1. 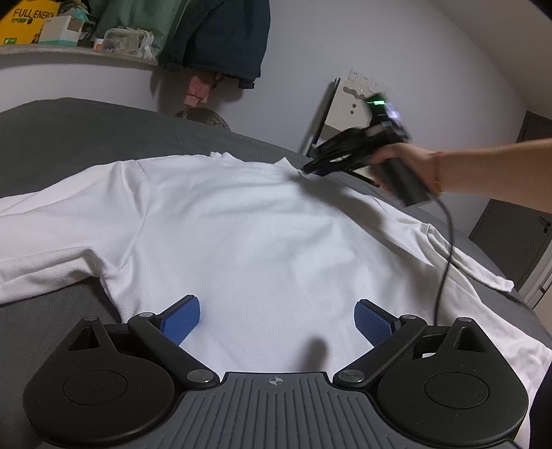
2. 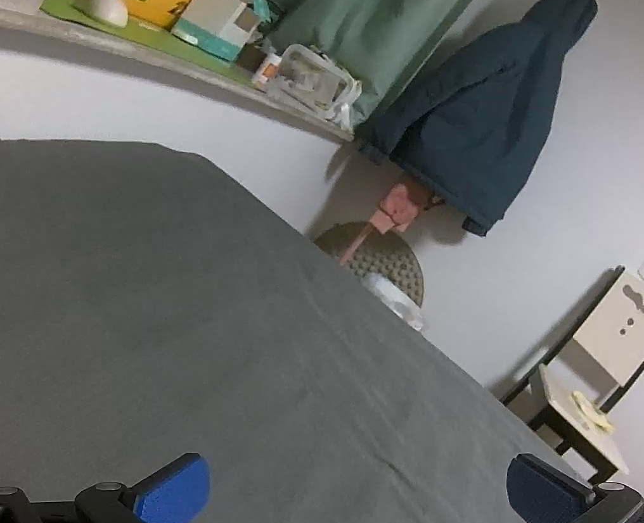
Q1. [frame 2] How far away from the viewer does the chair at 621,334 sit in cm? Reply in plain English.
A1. Roughly 155.0 cm from the viewpoint.

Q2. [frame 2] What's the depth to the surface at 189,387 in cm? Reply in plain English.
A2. It's about 31.0 cm away.

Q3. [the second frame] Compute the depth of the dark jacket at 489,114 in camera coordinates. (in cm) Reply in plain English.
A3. Roughly 131.4 cm from the viewpoint.

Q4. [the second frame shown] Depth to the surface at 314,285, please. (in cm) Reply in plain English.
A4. 60.6 cm or so.

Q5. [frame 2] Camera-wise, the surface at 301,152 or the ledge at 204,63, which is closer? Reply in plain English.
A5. The ledge at 204,63 is closer to the camera.

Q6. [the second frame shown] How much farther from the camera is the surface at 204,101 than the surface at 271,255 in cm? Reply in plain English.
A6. The surface at 204,101 is farther by 11.5 cm.

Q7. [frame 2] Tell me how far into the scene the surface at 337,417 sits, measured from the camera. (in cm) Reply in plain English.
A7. The camera is 38.9 cm from the surface at 337,417.

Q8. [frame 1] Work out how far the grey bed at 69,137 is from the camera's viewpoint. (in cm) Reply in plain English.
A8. 25.3 cm from the camera.

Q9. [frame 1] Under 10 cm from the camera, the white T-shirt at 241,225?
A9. no

